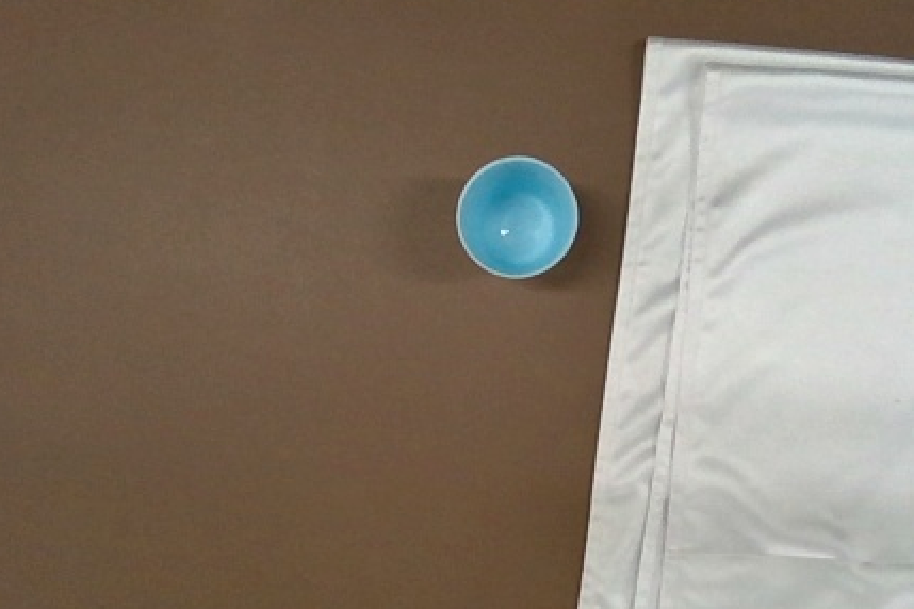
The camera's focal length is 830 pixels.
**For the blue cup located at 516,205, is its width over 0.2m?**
Nope

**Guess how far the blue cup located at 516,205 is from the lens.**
It's 0.601m away.

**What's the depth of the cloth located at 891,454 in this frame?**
It's roughly 0.605m from the lens.

